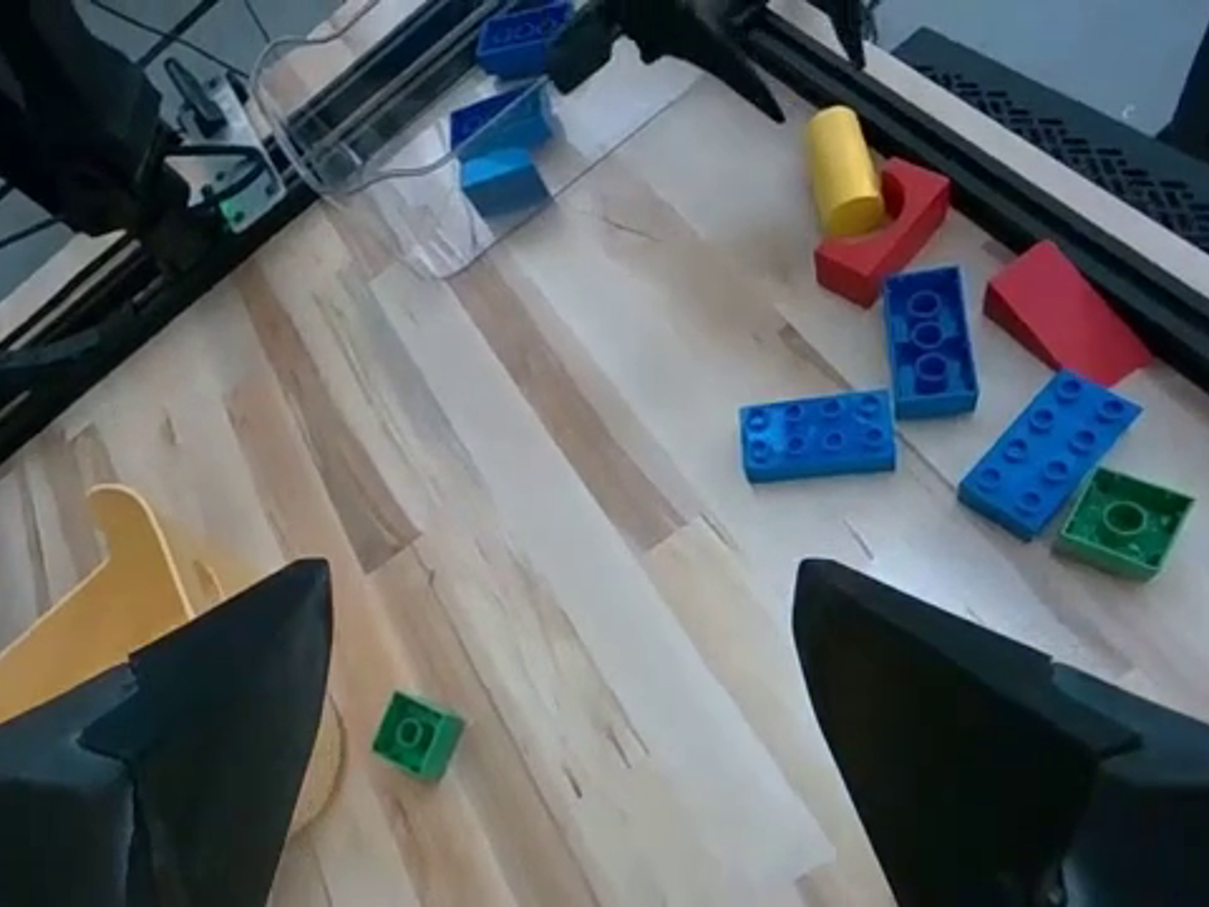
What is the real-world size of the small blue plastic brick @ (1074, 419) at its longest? 6.7 centimetres
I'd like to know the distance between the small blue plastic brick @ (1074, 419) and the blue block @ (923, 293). 8.1 centimetres
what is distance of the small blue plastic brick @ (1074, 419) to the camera 32.2 centimetres
